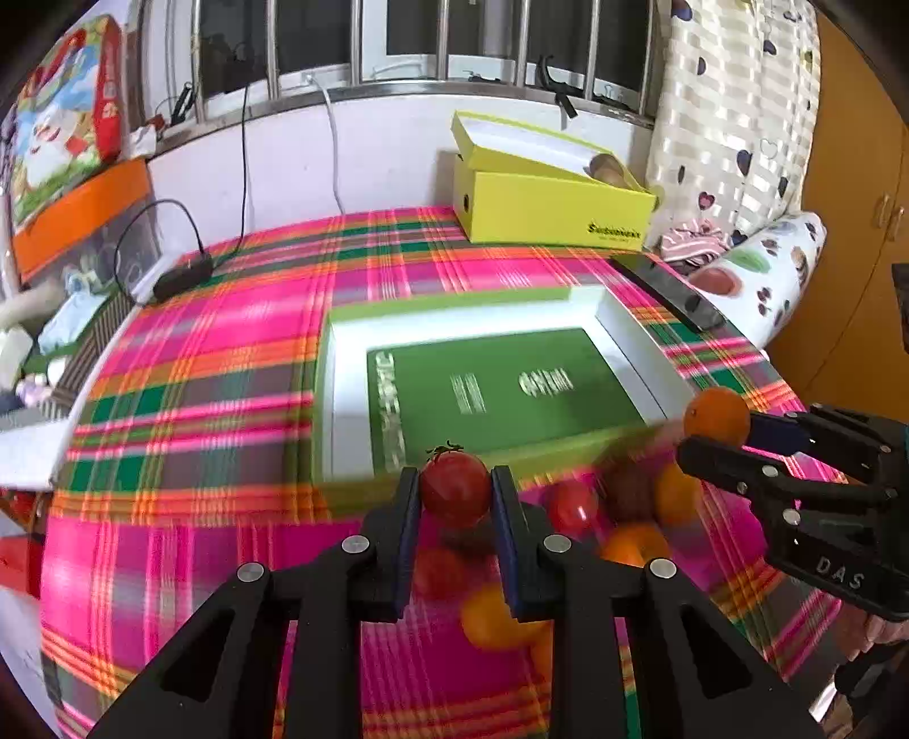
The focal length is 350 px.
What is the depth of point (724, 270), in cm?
44.0
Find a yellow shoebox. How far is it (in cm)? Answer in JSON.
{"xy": [525, 186], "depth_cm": 37.1}
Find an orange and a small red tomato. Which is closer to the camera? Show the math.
Orange: pixel (676, 491), depth ~ 16.4 cm
Small red tomato: pixel (455, 486), depth ~ 11.2 cm
Depths: 11.2 < 16.4
Closer: small red tomato
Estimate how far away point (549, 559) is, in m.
0.073
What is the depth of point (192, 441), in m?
0.204
